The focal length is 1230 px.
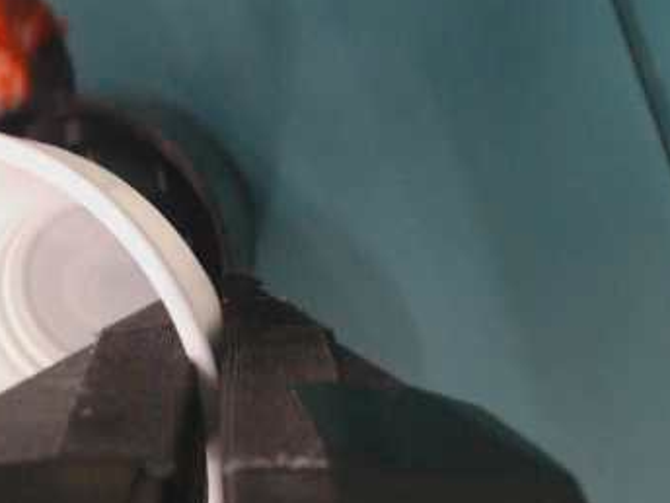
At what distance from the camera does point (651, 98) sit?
30.9cm

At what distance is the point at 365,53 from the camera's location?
1.018ft

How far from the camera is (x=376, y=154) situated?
314 millimetres

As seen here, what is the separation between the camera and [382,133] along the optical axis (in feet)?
1.03

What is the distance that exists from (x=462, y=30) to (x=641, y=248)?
0.07m

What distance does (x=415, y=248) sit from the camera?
0.32m

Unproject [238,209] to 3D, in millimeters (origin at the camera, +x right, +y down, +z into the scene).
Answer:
(-25, -11, 314)

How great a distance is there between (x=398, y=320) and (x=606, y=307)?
5.3 cm

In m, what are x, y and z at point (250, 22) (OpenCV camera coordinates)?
(-0.021, -0.058, 0.311)

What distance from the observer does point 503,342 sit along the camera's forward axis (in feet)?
1.05

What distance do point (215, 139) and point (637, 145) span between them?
0.350 ft

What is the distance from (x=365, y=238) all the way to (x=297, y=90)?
0.04 m

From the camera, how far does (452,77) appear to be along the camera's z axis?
310 mm

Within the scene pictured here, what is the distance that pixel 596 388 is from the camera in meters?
0.32

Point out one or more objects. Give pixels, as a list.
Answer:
- holder [152, 172]
